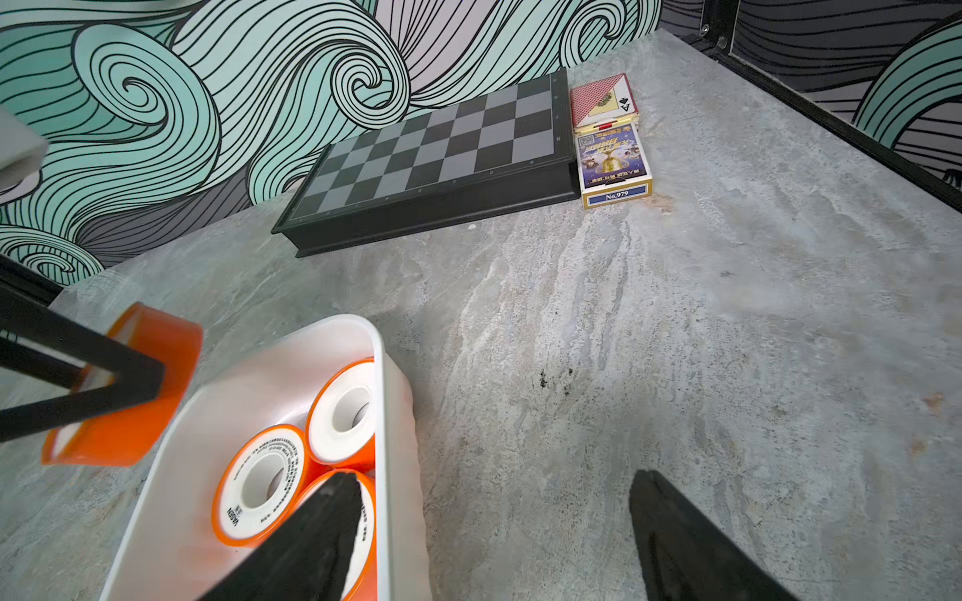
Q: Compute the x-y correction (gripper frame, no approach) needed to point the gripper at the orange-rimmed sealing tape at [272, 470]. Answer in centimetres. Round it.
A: left by 15 centimetres, then down by 12 centimetres
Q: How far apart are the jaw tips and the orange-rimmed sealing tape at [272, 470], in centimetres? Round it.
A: 21 centimetres
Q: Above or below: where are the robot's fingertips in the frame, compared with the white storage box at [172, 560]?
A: above
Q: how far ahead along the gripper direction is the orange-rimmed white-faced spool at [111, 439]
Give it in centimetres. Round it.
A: 5 centimetres
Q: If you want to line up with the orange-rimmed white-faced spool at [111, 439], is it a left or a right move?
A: left
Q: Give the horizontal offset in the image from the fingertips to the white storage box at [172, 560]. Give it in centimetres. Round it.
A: left by 18 centimetres
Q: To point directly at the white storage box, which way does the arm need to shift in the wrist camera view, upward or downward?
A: down
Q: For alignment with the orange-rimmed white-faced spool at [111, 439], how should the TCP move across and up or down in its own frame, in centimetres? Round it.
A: left by 17 centimetres, then down by 4 centimetres
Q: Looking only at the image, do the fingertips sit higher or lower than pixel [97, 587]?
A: higher
